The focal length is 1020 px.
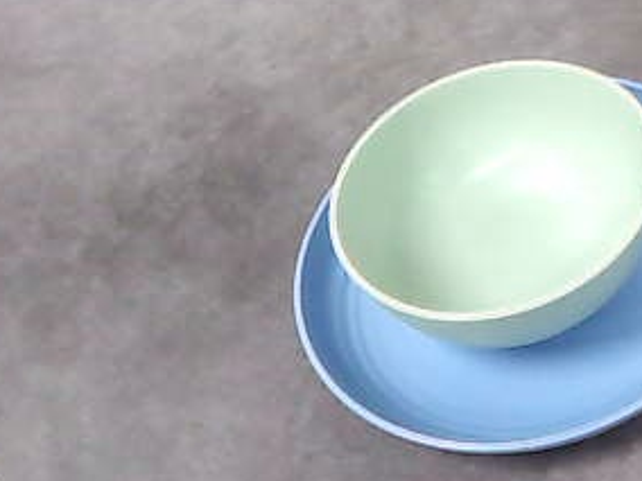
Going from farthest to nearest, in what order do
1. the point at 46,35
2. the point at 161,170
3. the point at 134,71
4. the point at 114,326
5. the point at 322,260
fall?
the point at 46,35
the point at 134,71
the point at 161,170
the point at 114,326
the point at 322,260

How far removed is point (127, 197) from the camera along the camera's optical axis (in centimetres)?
57.5

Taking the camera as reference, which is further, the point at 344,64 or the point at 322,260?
the point at 344,64

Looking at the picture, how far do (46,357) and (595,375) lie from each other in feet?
0.889

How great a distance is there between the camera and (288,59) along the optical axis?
1.988 feet

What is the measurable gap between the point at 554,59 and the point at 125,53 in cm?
27.1

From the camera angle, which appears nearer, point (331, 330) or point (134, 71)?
point (331, 330)

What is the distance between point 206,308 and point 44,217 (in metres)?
0.133

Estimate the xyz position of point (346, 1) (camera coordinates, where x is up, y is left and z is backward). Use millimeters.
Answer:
(140, -17, -622)

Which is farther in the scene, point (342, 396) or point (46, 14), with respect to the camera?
point (46, 14)

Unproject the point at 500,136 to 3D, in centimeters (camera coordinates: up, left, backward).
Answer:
(4.7, -8.0, -45.9)

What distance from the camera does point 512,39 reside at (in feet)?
1.805

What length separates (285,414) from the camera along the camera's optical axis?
1.468 feet

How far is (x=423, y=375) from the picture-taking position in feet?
1.396

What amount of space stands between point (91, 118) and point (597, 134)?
32.1cm

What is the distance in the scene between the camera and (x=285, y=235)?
1.698 ft

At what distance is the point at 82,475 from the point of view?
46.5cm

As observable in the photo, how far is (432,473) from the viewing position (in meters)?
0.401

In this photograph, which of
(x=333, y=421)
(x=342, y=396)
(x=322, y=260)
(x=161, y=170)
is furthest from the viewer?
(x=161, y=170)

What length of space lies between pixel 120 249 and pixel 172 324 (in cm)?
6.6

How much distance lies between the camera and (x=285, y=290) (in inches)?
19.47

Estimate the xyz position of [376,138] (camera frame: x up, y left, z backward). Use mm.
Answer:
(44, -24, -449)

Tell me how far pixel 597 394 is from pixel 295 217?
0.644 ft
